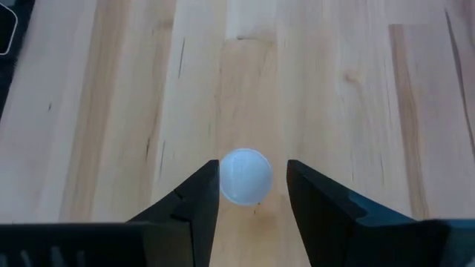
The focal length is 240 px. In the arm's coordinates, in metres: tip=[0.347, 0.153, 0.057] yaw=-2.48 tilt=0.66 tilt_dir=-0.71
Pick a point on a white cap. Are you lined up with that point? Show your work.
White cap: at (246, 176)
Spot straight below the gripper: (259, 172)
Offset right in the picture ≈ -0.006 m
Offset up in the picture ≈ -0.001 m
Picture right, in the arm's axes = (cos(yaw), sin(yaw)) = (cos(-2.48), sin(-2.48)) = (-0.789, -0.614)
Picture up, in the arm's axes = (-sin(yaw), cos(yaw)) = (0.614, -0.789)
Move = offset right × picture right + offset up × picture up = -0.006 × (-0.789, -0.614) + (-0.001) × (0.614, -0.789) = (0.004, 0.004) m
New position = tip + move = (0.347, 0.153) + (0.004, 0.004) = (0.351, 0.157) m
Distance to move = √(0.004² + 0.004²) = 0.006 m
Lined up (within 0.02 m)? 0.006 < 0.02, so yes
